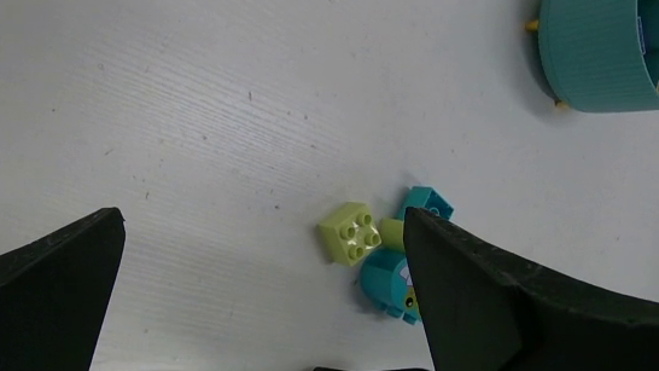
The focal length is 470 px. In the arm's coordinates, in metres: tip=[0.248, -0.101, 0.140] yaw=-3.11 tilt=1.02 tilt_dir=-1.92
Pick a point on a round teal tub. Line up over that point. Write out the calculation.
Round teal tub: pixel (601, 68)
Going straight down, the gripper lands at: (144, 201)
Error right in the picture ≈ 0.360 m
Error up in the picture ≈ 0.104 m
Picture right, in the arm's axes = (cos(yaw), sin(yaw)) = (cos(-3.11), sin(-3.11)) = (-1.000, -0.032)
Picture up, in the arm's axes = (-sin(yaw), cos(yaw)) = (0.032, -1.000)
Move = error right × picture right + error up × picture up = 0.360 × (-1.000, -0.032) + 0.104 × (0.032, -1.000) = (-0.357, -0.116) m
New position = tip + move = (0.248, -0.101) + (-0.357, -0.116) = (-0.109, -0.217) m
Distance to move = √((-0.357)² + (-0.116)²) = 0.375 m
Lined up already (within 0.02 m)? 0.375 ≥ 0.02, so no
